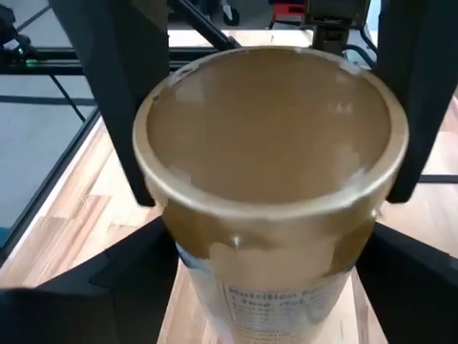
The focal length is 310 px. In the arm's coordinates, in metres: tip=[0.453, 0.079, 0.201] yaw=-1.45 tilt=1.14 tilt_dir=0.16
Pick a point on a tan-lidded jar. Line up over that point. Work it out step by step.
Tan-lidded jar: at (271, 128)
Spot straight below the gripper: (268, 228)
Offset right in the image ≈ 0.001 m
Offset up in the image ≈ -0.007 m, ignoring height (the point only appears above the landing spot because of the viewpoint)
Image right, in the arm's axes = (cos(yaw), sin(yaw)) = (cos(-1.45), sin(-1.45)) = (0.121, -0.993)
Image up, in the arm's axes = (-sin(yaw), cos(yaw)) = (0.993, 0.121)
Move = offset right · image right + offset up · image up = 0.001 · (0.121, -0.993) + (-0.007) · (0.993, 0.121) = (-0.007, -0.002) m
Goal = tip + move = (0.453, 0.079) + (-0.007, -0.002) = (0.446, 0.077) m
Length of the move = √((-0.007)² + (-0.002)²) = 0.007 m
Lined up already (within 0.02 m)? 0.007 < 0.02, so yes
